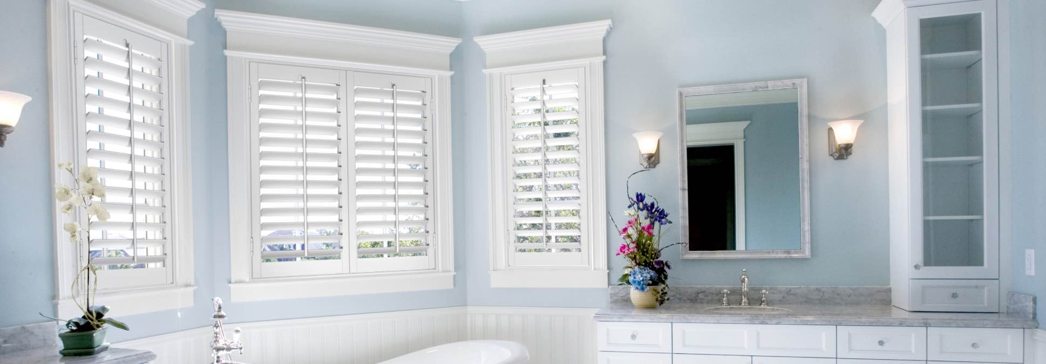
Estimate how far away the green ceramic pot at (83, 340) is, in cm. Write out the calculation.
Opposite edges: (59, 350), (109, 345)
Physical span ≈ 18.9 cm
Apparent span = √((109 − 59)² + (350 − 345)²) = 50 px
Focal length ≈ 670 px
Distance = focal length × physical span / apparent span = 670 × 18.9 / 50 = 253.3 cm
